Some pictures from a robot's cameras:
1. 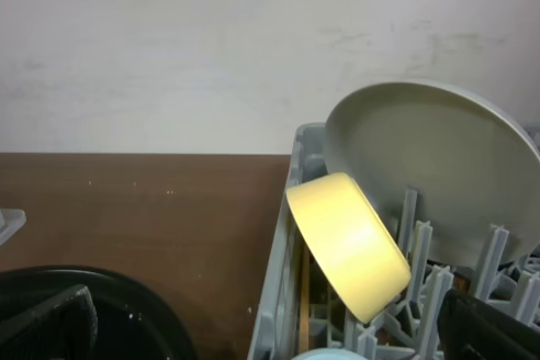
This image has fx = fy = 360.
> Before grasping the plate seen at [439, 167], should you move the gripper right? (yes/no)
yes
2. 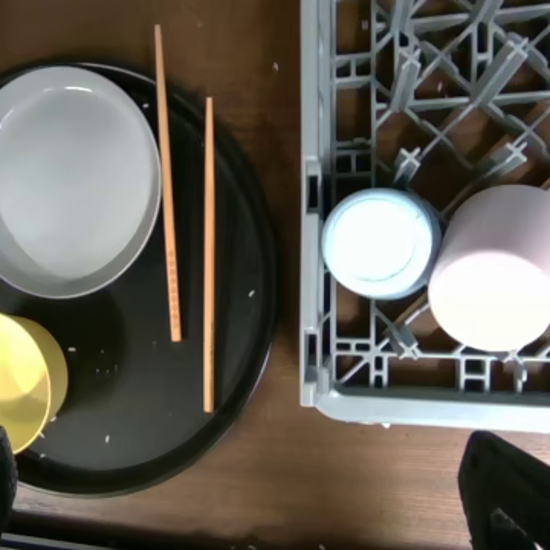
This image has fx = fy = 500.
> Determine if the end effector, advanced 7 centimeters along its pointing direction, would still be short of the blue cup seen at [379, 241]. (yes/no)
yes
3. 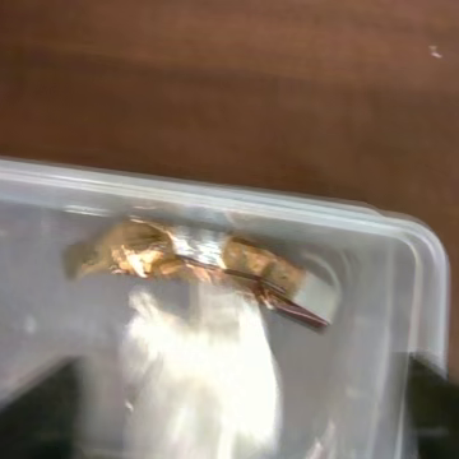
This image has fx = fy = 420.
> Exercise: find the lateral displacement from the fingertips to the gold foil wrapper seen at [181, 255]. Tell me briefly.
Estimate: 3.7 centimeters left.
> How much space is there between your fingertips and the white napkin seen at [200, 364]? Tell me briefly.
17.9 centimeters.
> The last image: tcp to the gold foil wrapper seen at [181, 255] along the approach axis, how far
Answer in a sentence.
That'd be 14.1 centimeters.
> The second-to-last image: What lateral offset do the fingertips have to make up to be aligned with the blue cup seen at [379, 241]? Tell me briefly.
Around 7.9 centimeters right.
